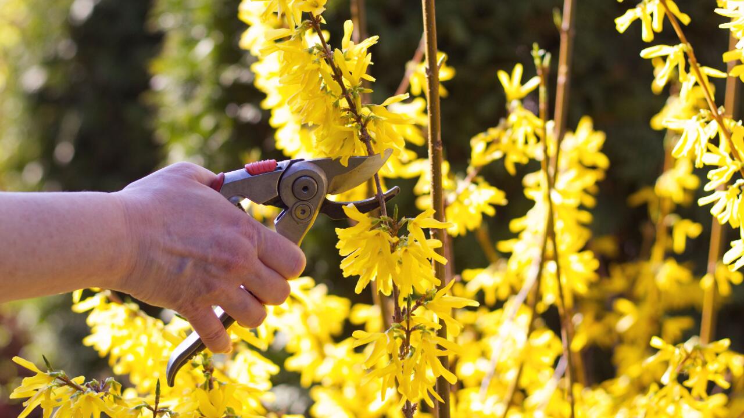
Question: At what distance from the camera does the shears lower handle at x=191, y=347 appear in mm? Reply in plain English.
Answer: It's 650 mm away.

Question: Does a 20 mm opening suffice to grasp the pruning shears at x=295, y=205 across its width? Yes or no?
Answer: no

Question: Can I get the width of the curved cutting blade at x=350, y=170 in mm? Reply in plain English.
Answer: roughly 19 mm

